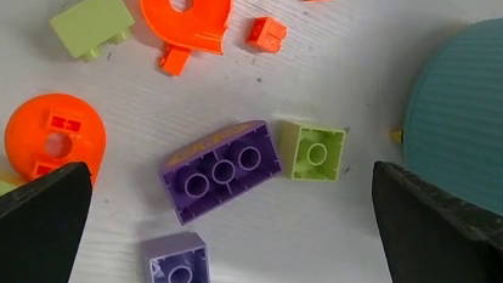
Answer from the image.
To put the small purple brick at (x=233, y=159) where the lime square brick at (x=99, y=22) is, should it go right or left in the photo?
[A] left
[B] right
[A]
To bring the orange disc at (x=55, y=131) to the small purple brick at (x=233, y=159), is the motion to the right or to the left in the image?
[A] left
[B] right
[B]
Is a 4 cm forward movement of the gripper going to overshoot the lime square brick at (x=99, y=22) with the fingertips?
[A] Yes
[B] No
[B]
